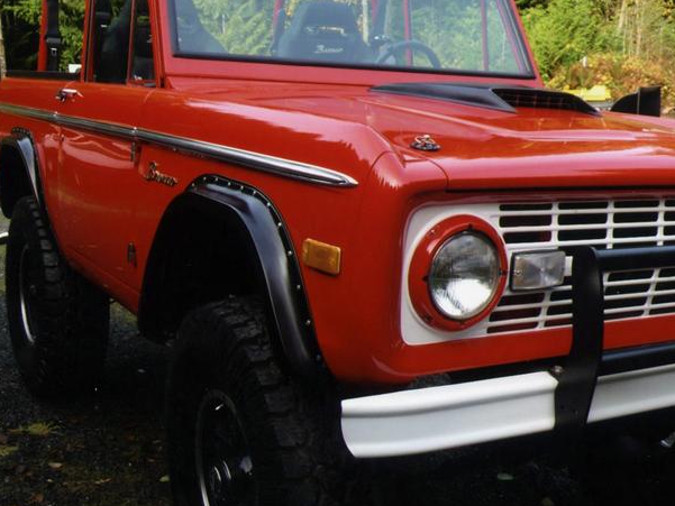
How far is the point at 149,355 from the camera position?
5532mm

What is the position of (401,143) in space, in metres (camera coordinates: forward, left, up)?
(2.11, -0.15, 0.26)

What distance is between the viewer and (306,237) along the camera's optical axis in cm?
220

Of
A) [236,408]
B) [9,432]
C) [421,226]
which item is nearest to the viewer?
[421,226]

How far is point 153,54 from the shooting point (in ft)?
11.3

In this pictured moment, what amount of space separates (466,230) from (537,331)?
1.13 ft

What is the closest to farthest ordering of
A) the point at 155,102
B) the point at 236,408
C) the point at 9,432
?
1. the point at 236,408
2. the point at 155,102
3. the point at 9,432

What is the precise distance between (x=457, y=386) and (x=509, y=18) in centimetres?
245

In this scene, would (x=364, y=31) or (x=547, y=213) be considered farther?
(x=364, y=31)

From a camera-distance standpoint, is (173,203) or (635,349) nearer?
(635,349)

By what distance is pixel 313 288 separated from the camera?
7.08 feet

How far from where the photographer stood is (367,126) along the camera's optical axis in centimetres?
217

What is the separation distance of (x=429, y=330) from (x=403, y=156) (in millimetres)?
401

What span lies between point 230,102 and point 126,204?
0.80 metres

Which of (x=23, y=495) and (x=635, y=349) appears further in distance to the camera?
(x=23, y=495)

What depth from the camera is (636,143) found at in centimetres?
241

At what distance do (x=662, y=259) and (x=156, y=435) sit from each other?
9.09 ft

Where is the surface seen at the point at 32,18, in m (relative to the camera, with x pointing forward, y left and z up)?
(34.77, 11.39, 8.78)

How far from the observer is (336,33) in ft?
11.8

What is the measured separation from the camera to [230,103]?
2754 millimetres

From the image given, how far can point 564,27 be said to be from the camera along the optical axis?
26605 mm

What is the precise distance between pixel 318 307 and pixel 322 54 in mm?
1669

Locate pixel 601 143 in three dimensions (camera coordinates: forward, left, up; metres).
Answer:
(2.36, -0.70, 0.29)
